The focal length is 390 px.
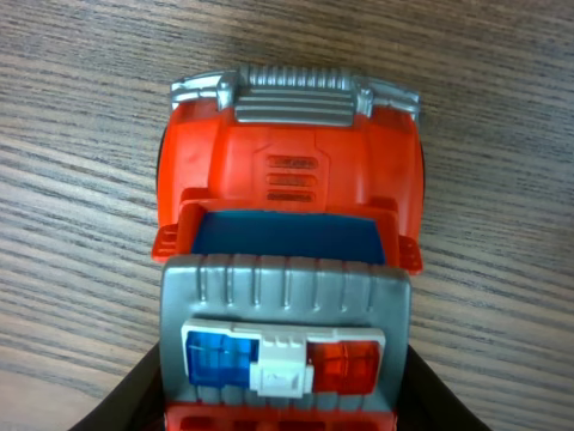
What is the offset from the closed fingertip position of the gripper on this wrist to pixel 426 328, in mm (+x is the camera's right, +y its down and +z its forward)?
(54, 9, 52)

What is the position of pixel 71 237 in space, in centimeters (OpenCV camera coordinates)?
(-7.4, 0.8, 13.2)

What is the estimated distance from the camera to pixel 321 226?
71 millimetres

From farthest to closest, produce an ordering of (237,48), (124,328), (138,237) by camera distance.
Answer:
(124,328) > (138,237) > (237,48)

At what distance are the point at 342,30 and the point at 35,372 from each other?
182 mm

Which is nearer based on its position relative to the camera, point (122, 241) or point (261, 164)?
point (261, 164)

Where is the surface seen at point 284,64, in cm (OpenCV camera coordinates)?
(-0.1, -4.0, 10.3)

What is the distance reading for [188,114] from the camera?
0.255 feet

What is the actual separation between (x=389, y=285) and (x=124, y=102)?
0.089 metres

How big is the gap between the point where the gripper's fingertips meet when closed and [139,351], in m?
0.089

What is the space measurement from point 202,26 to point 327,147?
0.054 m

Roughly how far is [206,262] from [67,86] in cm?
7.9

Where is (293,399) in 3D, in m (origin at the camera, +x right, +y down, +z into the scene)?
(0.001, 0.031, 0.066)

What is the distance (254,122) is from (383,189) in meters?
0.028

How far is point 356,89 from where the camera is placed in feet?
0.248

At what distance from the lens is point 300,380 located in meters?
0.063

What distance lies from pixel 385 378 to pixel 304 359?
0.62 inches

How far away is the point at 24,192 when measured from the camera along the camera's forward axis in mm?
124

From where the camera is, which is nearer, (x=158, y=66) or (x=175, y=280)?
(x=175, y=280)

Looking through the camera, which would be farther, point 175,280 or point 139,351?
point 139,351

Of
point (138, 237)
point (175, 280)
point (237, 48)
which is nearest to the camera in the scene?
point (175, 280)

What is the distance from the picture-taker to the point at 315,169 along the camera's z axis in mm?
72

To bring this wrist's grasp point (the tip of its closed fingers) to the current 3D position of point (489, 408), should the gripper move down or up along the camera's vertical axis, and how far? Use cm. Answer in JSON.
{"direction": "down", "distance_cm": 5.1}

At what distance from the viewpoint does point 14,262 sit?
5.42 inches

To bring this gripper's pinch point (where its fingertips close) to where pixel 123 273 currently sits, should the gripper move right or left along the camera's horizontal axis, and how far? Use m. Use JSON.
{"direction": "left", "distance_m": 0.057}

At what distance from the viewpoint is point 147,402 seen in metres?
0.062

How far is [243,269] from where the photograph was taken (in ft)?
0.206
